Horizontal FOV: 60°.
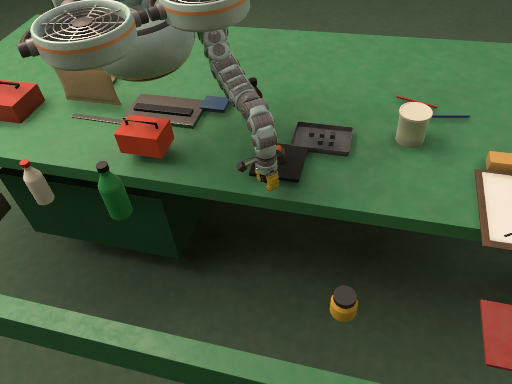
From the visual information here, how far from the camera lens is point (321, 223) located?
250.9 centimetres

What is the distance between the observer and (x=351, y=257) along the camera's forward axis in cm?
233.4

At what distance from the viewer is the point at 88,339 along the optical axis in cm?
124.8

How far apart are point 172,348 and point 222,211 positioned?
1.445 meters

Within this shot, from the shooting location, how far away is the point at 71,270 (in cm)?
239.2

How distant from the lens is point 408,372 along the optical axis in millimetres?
1900

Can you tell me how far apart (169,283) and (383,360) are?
43.39 inches

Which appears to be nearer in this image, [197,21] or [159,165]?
[197,21]

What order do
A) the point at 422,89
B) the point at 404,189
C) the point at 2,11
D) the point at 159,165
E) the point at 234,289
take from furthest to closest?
the point at 2,11 → the point at 234,289 → the point at 422,89 → the point at 159,165 → the point at 404,189

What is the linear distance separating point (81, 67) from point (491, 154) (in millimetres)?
1319

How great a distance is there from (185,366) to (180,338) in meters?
0.076

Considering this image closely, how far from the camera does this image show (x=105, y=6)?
1122 mm

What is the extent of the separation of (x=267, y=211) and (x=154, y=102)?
0.988 m

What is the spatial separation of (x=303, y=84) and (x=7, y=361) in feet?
6.127

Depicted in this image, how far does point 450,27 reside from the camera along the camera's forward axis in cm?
401.9

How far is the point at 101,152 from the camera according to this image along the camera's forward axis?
173.3cm

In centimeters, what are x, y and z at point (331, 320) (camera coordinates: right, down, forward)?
(35.7, 60.8, 209.1)

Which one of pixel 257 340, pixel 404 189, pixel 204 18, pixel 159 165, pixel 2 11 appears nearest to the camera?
pixel 204 18

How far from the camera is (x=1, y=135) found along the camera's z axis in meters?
1.855

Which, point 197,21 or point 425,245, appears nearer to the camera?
point 197,21

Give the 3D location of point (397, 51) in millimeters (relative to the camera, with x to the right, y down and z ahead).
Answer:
(681, -676, 2126)

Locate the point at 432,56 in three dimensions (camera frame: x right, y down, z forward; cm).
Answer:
(82.9, -63.6, 207.3)

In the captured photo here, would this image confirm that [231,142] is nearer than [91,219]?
Yes
